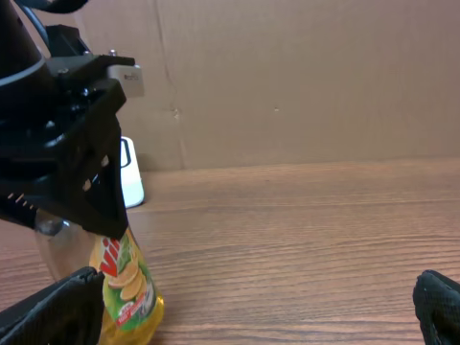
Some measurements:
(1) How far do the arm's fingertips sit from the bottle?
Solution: About 0.159 m straight-line.
